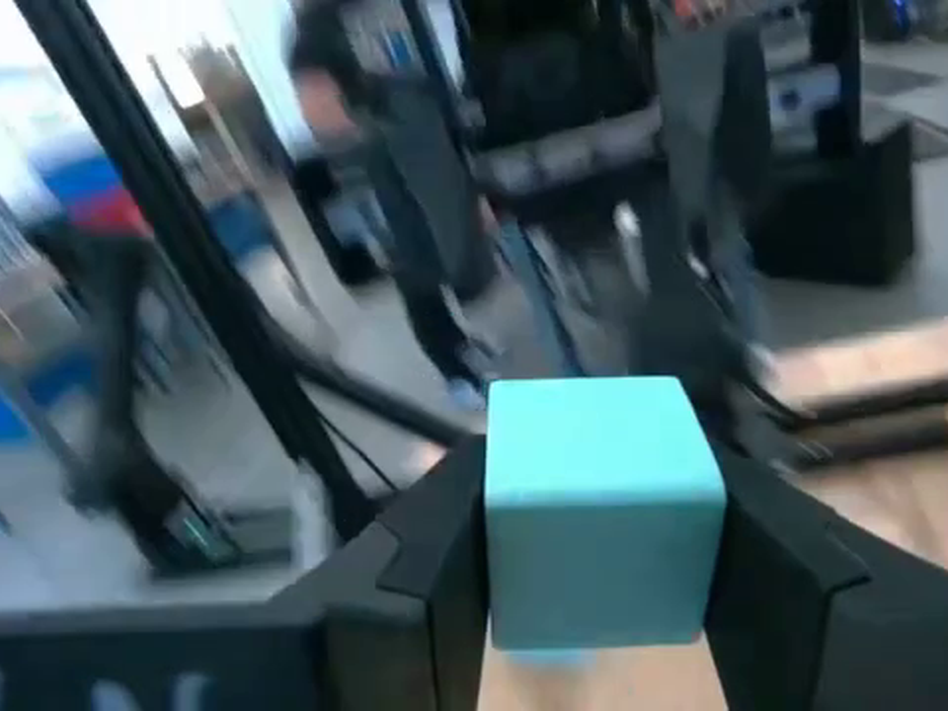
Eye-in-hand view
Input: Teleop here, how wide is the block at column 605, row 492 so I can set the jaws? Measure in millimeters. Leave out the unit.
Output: 30
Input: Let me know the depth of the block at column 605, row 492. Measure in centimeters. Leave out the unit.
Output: 8.0
